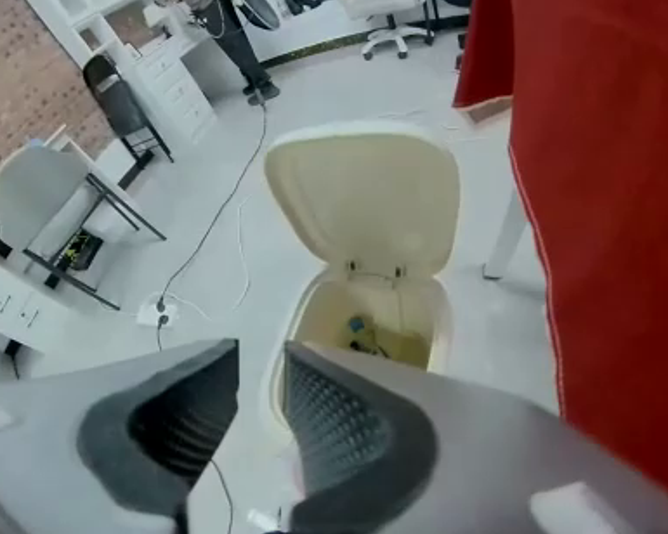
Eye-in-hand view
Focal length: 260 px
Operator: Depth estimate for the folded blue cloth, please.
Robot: Folded blue cloth not visible
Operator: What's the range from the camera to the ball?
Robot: Ball not found
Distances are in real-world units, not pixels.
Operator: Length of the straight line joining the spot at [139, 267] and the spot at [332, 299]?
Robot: 1.186 meters
